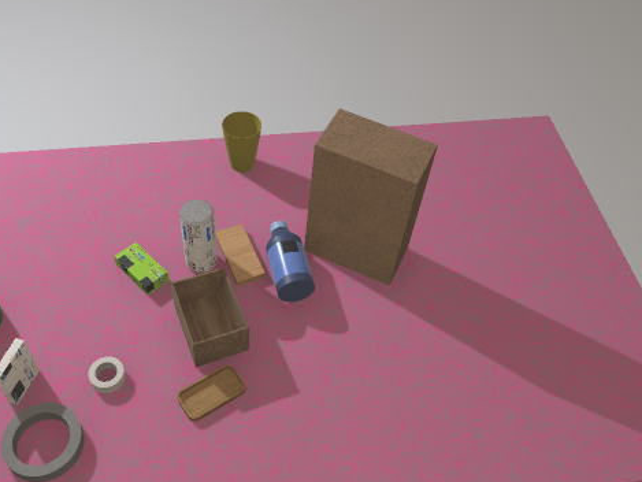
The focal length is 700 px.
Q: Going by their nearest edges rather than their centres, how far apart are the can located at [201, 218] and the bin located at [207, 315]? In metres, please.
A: 0.045
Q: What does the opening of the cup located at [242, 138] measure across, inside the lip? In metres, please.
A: 0.068
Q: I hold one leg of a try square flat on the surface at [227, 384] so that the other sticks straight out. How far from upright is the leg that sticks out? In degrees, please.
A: 0
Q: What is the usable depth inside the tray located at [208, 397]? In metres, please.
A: 0.008
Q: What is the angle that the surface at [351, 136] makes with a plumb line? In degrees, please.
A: 90
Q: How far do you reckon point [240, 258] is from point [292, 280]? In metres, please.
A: 0.122
